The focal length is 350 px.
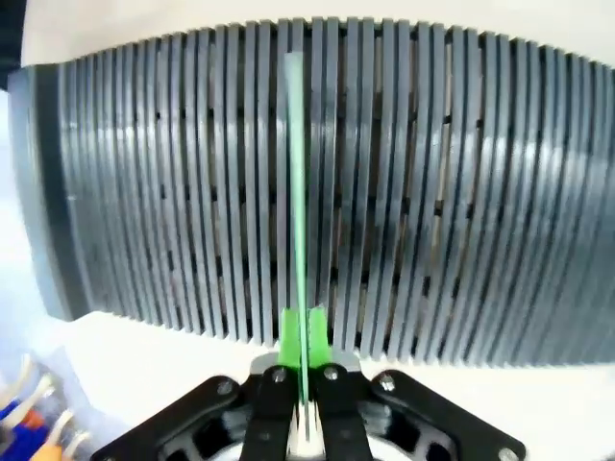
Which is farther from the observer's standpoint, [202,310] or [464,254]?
[202,310]

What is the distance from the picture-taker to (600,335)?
0.516ft

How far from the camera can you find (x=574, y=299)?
15.5 cm

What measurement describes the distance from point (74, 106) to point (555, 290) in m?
0.301

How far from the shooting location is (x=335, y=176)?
16.3 cm

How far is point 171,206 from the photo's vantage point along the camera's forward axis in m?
0.181

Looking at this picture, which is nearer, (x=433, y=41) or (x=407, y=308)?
(x=433, y=41)

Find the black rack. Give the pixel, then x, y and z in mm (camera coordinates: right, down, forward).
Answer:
(452, 191), at (67, -21, 152)

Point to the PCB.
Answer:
(294, 174)

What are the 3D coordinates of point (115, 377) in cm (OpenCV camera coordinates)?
(-18.0, 13.4, 27.6)

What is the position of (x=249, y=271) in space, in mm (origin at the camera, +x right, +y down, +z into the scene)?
(-32, 20, 190)

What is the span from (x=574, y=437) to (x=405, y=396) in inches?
10.64

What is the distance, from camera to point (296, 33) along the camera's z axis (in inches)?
5.56

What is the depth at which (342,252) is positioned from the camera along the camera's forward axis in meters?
0.173

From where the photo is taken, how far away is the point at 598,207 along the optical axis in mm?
136

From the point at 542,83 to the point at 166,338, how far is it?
0.281 m

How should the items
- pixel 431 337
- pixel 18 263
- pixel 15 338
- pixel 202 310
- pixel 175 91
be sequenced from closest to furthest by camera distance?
pixel 175 91, pixel 431 337, pixel 202 310, pixel 18 263, pixel 15 338

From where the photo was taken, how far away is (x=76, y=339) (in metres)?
0.272

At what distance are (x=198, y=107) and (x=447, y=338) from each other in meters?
0.181
